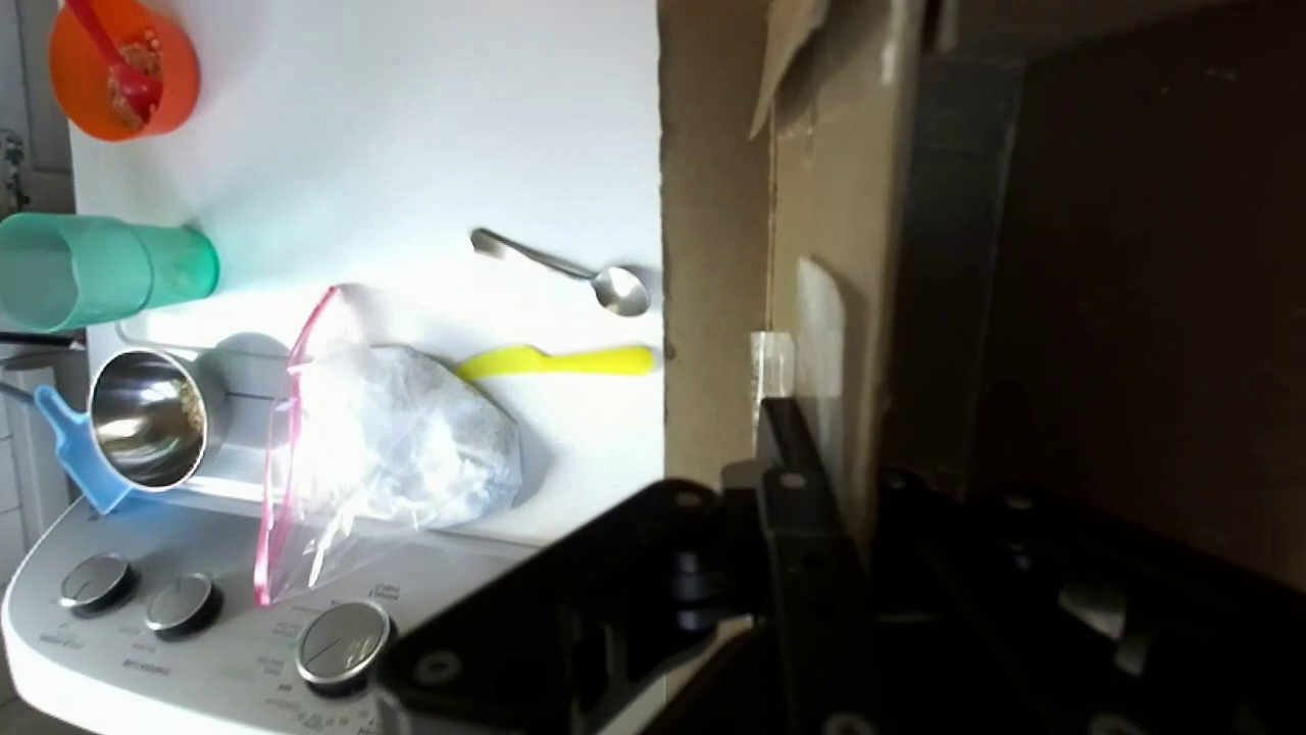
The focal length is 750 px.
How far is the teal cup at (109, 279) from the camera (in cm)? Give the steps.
Real size ≈ 8.2 cm
Endpoints: (109, 217), (109, 322)
Size in the image = 322 − 217 = 105 px
Distance from the camera = focal length × real size / size in the image = 750 × 8.2 / 105 = 58.6 cm
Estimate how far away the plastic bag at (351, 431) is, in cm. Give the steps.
Real size ≈ 20.4 cm
Endpoints: (306, 322), (398, 542)
Size in the image = √((398 − 306)² + (542 − 322)²) = 238 px
Distance from the camera = focal length × real size / size in the image = 750 × 20.4 / 238 = 64.3 cm
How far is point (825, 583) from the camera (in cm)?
9.3
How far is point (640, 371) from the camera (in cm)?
60.1
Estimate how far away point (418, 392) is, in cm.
62.7
